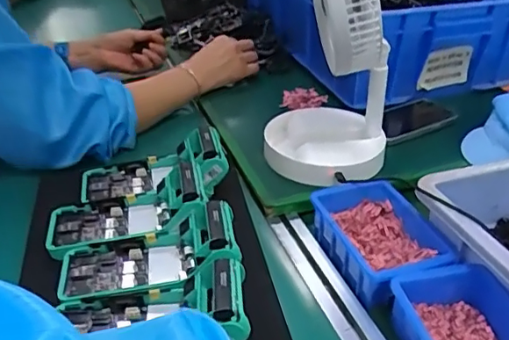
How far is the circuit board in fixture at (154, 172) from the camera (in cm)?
65.8
